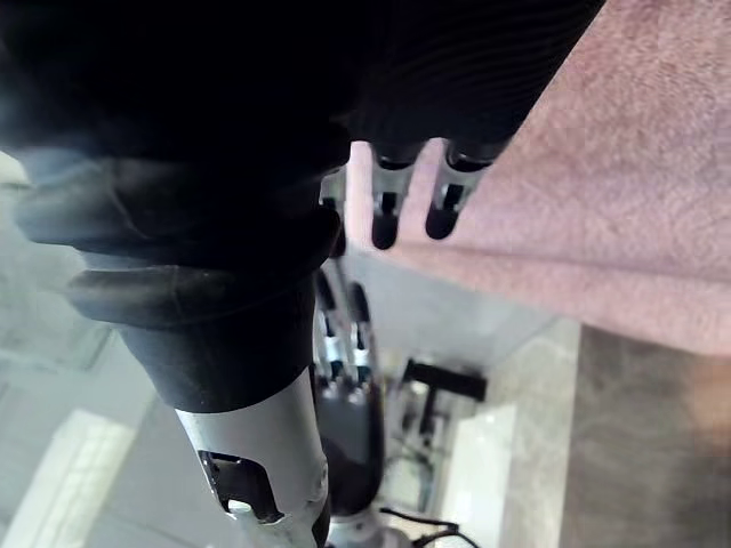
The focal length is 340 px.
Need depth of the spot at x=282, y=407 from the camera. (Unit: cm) 7.0 cm
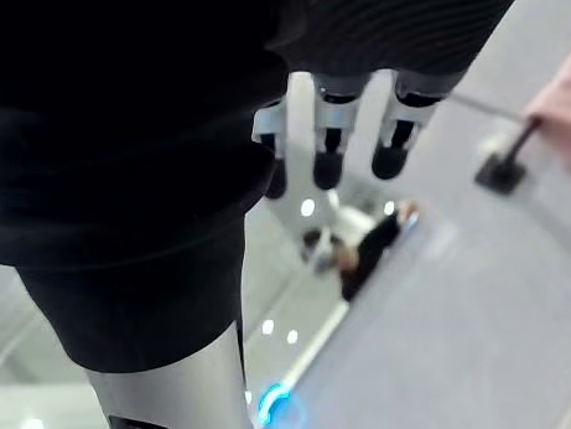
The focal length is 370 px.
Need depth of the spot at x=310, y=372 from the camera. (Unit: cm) 53.6 cm
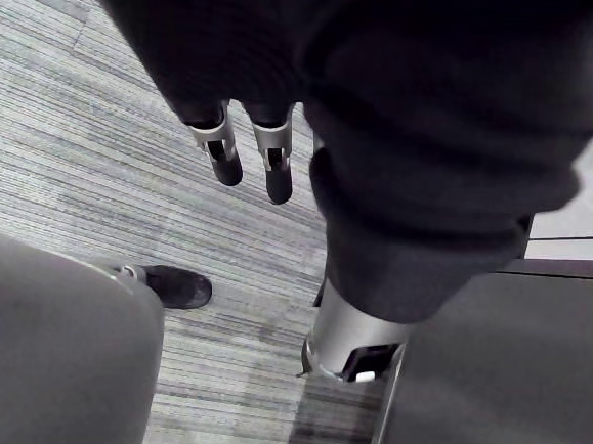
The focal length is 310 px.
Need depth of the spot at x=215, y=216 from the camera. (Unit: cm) 56.7 cm
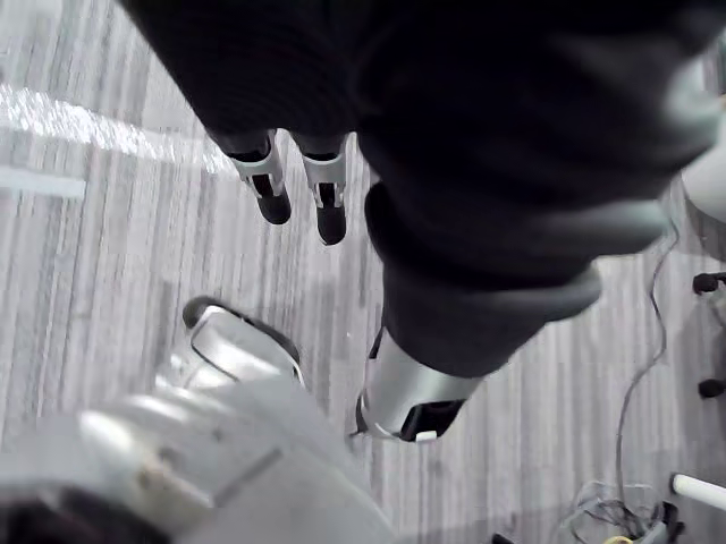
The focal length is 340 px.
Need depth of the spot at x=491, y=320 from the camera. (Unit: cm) 6.6 cm
